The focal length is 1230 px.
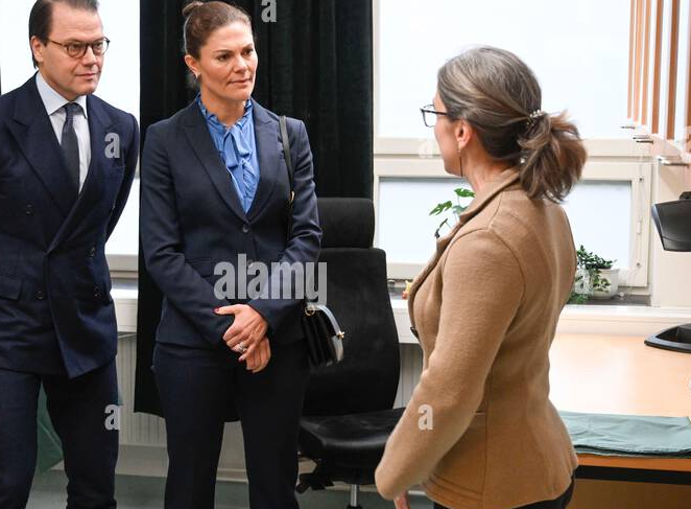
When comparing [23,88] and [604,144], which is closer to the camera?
[23,88]

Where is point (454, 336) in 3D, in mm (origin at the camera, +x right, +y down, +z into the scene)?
(165, 124, 1873)

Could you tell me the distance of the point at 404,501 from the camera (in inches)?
85.7

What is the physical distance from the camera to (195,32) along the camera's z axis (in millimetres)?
2791

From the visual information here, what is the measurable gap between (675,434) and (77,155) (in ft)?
4.88

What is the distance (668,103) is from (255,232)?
95 centimetres

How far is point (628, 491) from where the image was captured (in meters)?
3.49

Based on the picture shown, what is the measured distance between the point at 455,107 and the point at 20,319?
4.19ft

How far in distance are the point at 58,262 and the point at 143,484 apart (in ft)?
6.37

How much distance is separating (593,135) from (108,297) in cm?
202

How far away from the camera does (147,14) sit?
4268 mm

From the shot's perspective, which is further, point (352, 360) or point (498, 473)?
point (352, 360)

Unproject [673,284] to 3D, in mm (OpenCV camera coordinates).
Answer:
(1111, 106, 4246)

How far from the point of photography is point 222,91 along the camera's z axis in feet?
9.20

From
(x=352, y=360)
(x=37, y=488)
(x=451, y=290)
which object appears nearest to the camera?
(x=451, y=290)

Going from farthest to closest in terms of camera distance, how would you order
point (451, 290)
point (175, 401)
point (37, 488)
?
point (37, 488), point (175, 401), point (451, 290)

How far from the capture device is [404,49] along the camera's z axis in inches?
175

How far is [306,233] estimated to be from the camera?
9.68 ft

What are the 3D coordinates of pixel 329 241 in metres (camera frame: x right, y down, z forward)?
(-0.05, -0.04, 3.89)

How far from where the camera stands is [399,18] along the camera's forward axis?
4.42m

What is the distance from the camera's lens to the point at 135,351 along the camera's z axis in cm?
449

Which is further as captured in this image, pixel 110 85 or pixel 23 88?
pixel 110 85

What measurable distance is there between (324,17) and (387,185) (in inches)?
26.7
